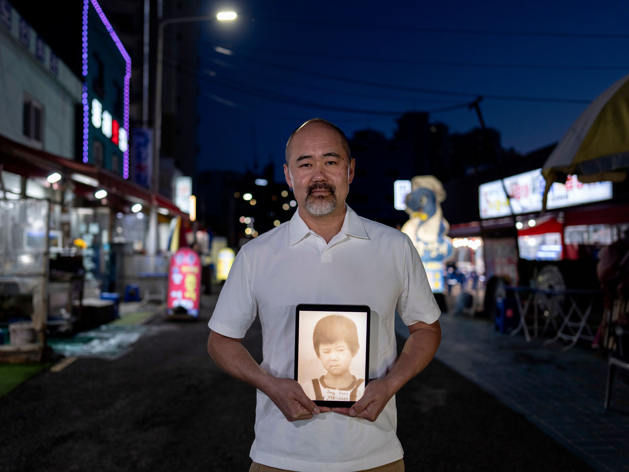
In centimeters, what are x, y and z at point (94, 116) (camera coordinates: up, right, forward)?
(485, -891, 1716)

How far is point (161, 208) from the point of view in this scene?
17.8 metres

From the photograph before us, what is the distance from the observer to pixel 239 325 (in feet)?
5.75

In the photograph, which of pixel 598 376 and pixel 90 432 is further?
pixel 598 376

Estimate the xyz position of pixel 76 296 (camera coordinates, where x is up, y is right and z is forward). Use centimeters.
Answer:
(-144, -571, 1015)

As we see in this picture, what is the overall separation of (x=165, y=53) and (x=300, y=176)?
35.6m

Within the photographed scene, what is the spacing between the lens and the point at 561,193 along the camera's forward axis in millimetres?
15008

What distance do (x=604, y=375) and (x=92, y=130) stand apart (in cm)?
1806

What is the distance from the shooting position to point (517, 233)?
11.7m

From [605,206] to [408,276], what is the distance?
14281 mm

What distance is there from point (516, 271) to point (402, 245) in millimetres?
10684

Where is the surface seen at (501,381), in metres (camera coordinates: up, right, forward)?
(-2.14, 2.76, 6.38)

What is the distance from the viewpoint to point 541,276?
10116 millimetres

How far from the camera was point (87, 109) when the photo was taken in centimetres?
1599

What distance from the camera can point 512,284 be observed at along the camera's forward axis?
11396 mm

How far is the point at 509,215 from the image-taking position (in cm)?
1900

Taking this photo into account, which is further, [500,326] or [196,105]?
[196,105]

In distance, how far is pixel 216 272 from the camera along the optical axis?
1060 inches

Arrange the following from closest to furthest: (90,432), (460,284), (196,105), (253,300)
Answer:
(253,300) < (90,432) < (460,284) < (196,105)

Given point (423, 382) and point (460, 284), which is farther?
point (460, 284)

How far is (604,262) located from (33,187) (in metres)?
14.1

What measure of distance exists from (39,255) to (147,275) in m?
8.45

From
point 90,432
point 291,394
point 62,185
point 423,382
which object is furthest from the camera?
point 62,185
